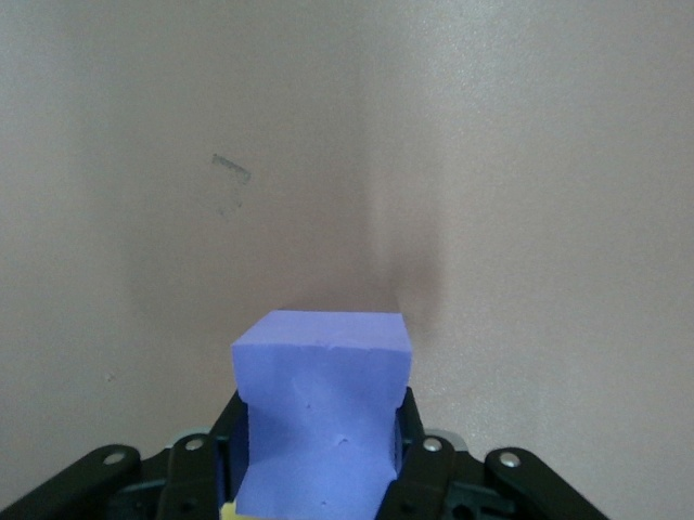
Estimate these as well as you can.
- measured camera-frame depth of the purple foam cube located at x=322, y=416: 136 millimetres
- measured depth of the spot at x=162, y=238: 198 millimetres
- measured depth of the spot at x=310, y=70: 186 millimetres
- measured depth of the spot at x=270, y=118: 189 millimetres
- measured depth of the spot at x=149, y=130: 194 millimetres
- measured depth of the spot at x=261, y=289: 196 millimetres
